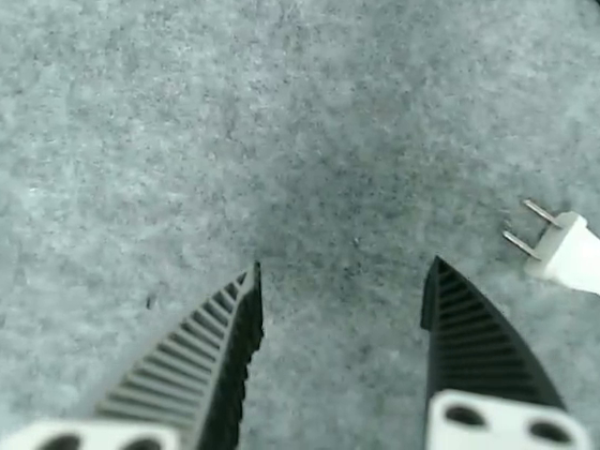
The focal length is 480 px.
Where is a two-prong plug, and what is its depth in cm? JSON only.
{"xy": [571, 255], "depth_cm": 15.7}
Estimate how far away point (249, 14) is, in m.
0.160
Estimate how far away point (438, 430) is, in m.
0.069
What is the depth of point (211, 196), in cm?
15.6
